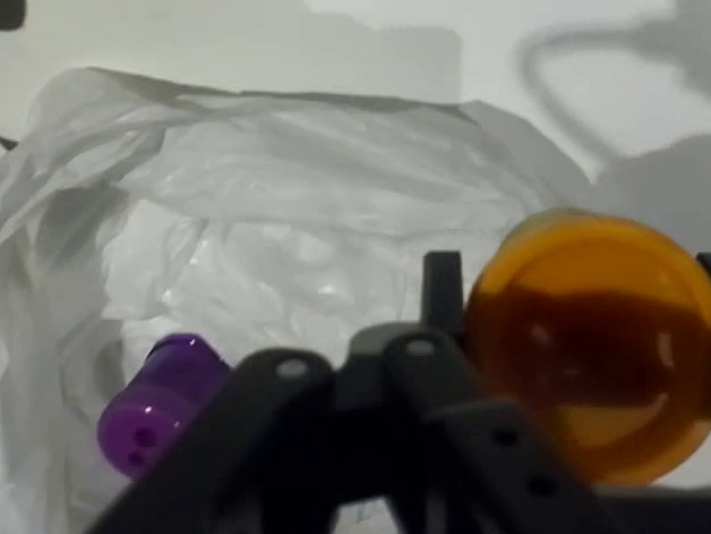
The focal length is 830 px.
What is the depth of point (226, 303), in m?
0.383
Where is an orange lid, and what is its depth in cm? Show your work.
Position in the image: (594, 310)
Edge pixels: (504, 244), (708, 431)
Size in the image = √((708 − 504)² + (431 − 244)²) = 277 px
Actual size ≈ 4.9 cm
Distance = focal length × actual size / size in the image = 830 × 4.9 / 277 = 14.7 cm
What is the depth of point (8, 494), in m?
0.344
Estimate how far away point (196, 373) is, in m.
0.380
